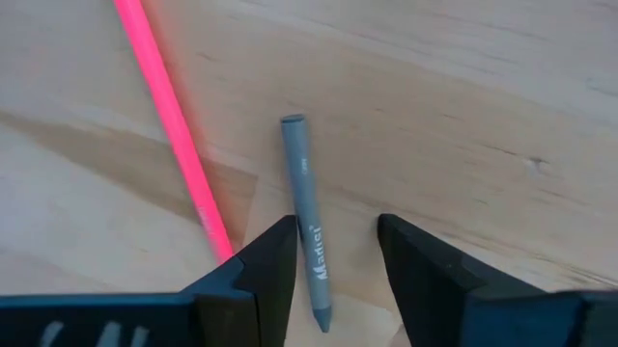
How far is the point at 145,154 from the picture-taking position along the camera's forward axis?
10.3cm

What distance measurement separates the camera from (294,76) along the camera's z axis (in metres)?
0.087

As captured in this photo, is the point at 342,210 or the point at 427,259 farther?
the point at 342,210

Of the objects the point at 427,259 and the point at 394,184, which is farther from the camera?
the point at 394,184

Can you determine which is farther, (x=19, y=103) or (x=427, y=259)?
(x=19, y=103)

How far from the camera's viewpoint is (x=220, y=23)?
8.4 centimetres

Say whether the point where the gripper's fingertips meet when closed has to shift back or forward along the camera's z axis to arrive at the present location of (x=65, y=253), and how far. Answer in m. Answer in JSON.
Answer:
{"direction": "forward", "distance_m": 0.018}

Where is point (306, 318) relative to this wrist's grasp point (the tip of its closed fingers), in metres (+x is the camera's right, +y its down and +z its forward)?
(-0.014, 0.038, 0.012)

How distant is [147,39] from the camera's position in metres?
0.087

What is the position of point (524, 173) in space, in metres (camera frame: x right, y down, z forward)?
(0.059, 0.000, 0.088)

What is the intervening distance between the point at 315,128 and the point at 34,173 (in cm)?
10.6

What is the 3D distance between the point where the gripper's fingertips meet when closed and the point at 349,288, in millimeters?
23

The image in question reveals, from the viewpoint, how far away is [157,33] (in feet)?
0.288

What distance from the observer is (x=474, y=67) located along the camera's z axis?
0.261ft

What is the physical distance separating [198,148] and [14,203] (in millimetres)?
85

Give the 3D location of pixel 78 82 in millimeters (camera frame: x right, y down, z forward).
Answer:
(-74, -29, 97)

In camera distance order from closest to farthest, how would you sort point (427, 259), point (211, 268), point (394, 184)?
point (427, 259) < point (394, 184) < point (211, 268)

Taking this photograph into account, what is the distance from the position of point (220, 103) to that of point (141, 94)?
0.083 ft

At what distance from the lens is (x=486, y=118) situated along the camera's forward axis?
8.4cm

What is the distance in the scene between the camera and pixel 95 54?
9.3cm

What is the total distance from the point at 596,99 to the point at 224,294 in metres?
0.099

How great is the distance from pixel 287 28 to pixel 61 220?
4.48 inches

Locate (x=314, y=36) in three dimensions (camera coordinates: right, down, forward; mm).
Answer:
(0, -37, 82)

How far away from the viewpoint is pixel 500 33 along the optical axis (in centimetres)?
7.6

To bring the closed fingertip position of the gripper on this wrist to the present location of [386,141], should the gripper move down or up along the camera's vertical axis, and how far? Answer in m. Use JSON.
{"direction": "up", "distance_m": 0.028}

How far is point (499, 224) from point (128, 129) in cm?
12.1

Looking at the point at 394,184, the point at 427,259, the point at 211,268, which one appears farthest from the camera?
the point at 211,268
